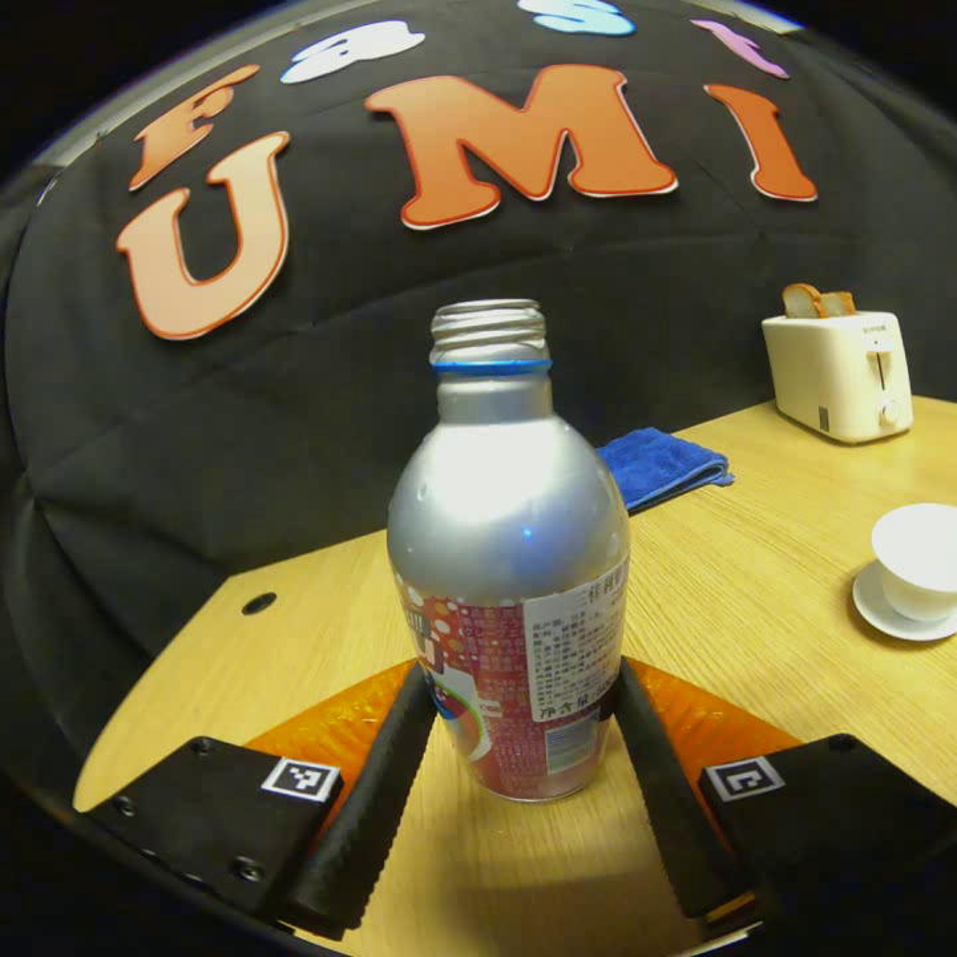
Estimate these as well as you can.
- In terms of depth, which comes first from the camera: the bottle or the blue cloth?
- The bottle
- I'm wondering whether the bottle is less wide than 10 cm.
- Yes
